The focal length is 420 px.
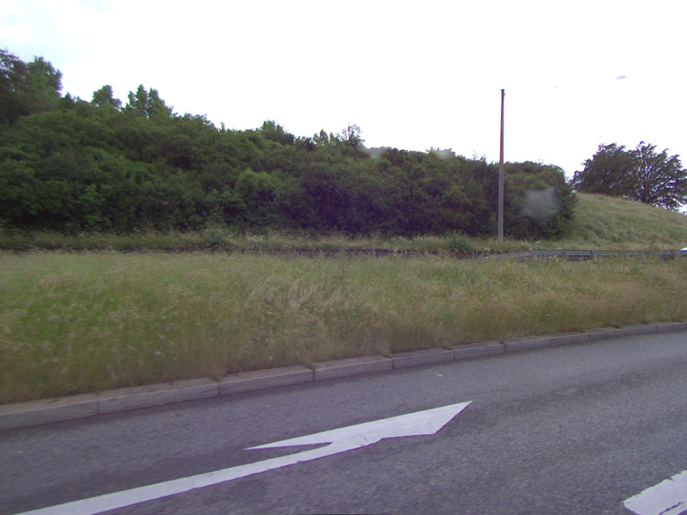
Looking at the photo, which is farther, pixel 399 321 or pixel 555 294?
pixel 555 294

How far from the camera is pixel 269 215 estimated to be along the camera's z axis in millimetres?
23969

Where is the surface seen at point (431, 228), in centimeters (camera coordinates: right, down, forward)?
(615, -198, 2949)

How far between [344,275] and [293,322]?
9.23 ft

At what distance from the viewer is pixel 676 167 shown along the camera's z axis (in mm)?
57643

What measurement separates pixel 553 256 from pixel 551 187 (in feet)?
82.3

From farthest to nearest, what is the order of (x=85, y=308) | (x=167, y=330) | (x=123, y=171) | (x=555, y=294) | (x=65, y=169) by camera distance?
(x=123, y=171)
(x=65, y=169)
(x=555, y=294)
(x=85, y=308)
(x=167, y=330)

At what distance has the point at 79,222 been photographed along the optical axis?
20.0m

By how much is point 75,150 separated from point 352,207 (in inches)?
583

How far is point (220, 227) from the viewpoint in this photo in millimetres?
20868

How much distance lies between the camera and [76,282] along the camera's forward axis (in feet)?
19.3

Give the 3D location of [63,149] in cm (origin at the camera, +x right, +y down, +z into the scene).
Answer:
(-1350, -502, 2044)

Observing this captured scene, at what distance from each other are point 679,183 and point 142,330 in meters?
64.8

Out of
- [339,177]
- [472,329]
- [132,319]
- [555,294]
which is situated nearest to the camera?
[132,319]

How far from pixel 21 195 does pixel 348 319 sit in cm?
1764

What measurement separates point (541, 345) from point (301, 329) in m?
4.30

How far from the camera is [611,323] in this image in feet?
28.2

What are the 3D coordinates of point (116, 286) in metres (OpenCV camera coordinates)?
(-3.24, 0.40, 6.03)

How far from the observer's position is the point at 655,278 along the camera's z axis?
39.1ft

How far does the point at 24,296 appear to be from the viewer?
5628 millimetres

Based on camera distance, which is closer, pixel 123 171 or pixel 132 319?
pixel 132 319

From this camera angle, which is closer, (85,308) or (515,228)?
(85,308)

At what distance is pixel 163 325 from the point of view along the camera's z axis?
16.8 feet
